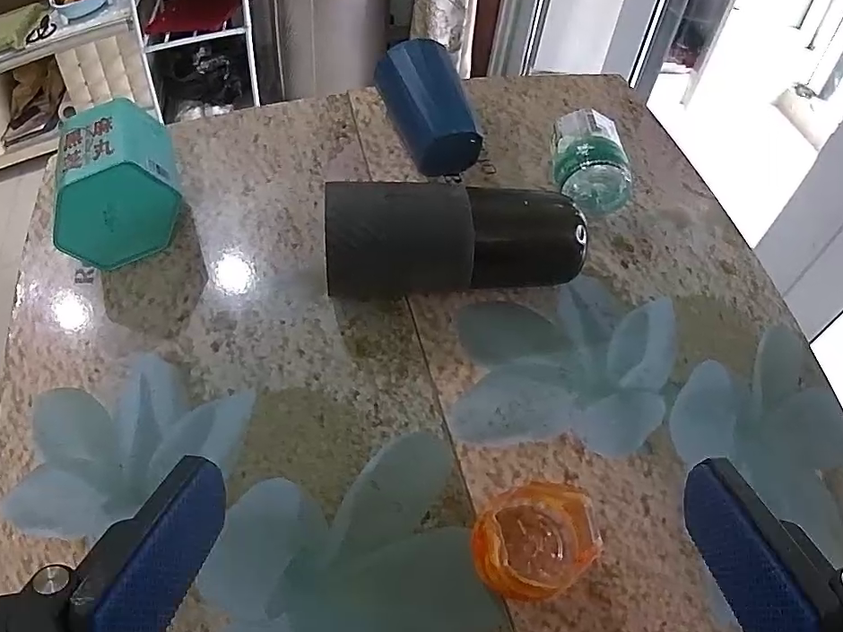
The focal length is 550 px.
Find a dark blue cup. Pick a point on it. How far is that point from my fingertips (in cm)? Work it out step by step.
Where the fingertips would meet: at (463, 448), depth ≈ 13.1 cm
Dark blue cup: at (417, 79), depth ≈ 44.4 cm
Forward = object depth - fingertip depth = 44.4 - 13.1 = 31.3 cm
Right of the fingertips ≈ -4.0 cm
Down from the fingertips ≈ -22.8 cm
Straight-line distance = √(forward² + right² + down²) = √(31.3² + (-4.0)² + (-22.8)²) = 38.9 cm
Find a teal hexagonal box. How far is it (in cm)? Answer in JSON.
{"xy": [117, 184], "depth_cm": 32.0}
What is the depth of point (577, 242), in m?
0.37
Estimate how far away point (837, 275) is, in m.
0.64
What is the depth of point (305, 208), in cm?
43.0
